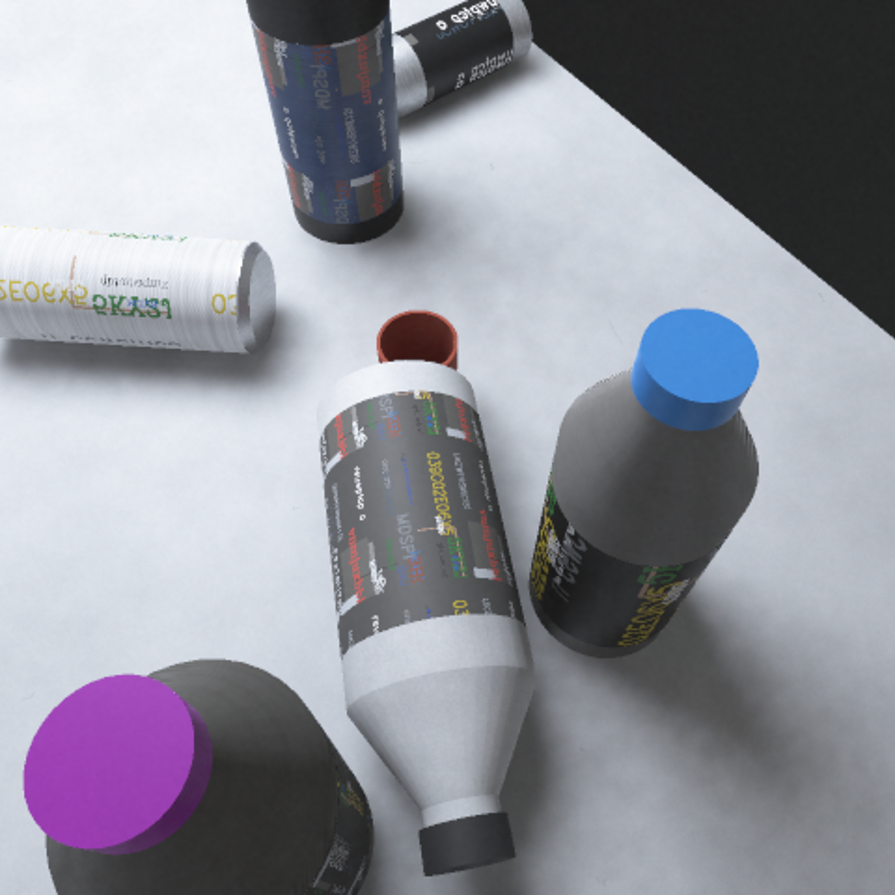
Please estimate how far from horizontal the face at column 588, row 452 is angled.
Approx. 61°

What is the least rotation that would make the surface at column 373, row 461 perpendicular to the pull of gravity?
Approx. 21°

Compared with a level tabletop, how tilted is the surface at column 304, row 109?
Approx. 90°

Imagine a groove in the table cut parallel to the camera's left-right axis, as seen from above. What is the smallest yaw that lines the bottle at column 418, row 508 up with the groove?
Approx. 81°

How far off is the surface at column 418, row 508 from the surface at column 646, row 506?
Approx. 9.1cm

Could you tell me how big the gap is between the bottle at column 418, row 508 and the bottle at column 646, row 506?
Approx. 0.9cm

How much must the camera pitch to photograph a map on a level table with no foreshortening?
Approx. 31°

